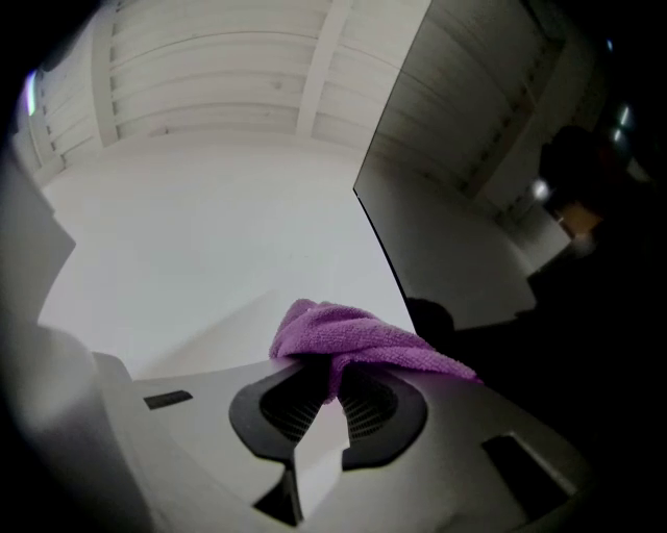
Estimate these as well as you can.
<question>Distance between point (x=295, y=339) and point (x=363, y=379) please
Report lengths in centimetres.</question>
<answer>Close to 4.7 cm.</answer>
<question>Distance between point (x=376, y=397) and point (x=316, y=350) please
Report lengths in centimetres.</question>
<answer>Close to 4.3 cm.</answer>
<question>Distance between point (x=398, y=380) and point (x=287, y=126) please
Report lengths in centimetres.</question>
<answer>Close to 141.3 cm.</answer>
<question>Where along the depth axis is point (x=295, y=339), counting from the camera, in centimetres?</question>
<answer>Somewhere near 9.3 cm.</answer>
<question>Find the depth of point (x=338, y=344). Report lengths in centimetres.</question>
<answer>8.6 cm, roughly.</answer>
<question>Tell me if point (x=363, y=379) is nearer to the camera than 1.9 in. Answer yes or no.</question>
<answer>No</answer>
